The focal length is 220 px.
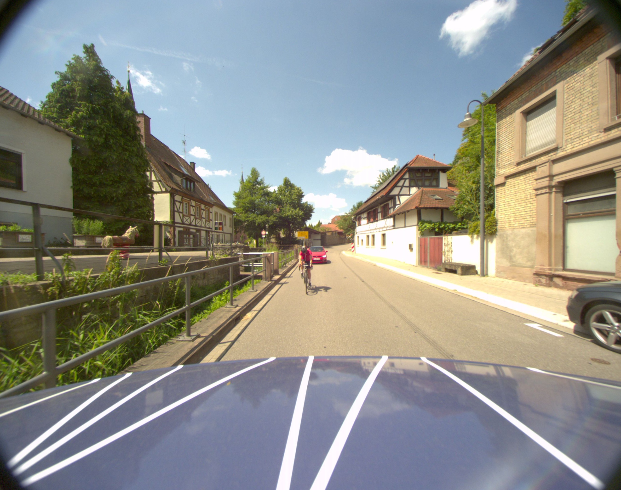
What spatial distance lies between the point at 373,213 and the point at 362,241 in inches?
190

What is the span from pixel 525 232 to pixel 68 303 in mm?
11485

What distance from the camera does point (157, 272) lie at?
4.79 metres

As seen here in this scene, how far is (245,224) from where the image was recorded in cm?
3765

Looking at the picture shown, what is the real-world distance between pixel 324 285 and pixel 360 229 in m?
20.4

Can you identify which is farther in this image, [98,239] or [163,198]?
[163,198]

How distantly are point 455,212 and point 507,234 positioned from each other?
5.08 metres

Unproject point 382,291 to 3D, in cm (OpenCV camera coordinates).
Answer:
(249, 153, 766)

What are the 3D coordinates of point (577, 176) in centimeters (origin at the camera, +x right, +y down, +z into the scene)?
(727, -194, 597)

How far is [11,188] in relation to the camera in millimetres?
12044

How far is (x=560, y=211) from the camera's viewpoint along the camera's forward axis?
21.5ft

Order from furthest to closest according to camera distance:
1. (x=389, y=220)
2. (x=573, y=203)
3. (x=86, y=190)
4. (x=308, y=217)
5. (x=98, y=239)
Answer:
1. (x=308, y=217)
2. (x=389, y=220)
3. (x=86, y=190)
4. (x=98, y=239)
5. (x=573, y=203)

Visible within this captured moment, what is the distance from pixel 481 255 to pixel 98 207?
20766 mm

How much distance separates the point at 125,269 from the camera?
16.4 ft

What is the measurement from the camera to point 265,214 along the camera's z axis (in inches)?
1661

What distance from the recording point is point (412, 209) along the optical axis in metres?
14.6

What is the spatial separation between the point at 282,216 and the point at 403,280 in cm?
3487

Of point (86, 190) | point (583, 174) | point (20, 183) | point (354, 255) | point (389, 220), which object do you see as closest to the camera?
point (583, 174)

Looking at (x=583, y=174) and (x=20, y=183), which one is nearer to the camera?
(x=583, y=174)

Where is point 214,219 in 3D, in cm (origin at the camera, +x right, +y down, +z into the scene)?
(-1258, -353, 2815)

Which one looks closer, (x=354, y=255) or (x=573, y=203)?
(x=573, y=203)

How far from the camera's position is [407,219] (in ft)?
52.0

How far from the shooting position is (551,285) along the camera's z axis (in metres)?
6.59
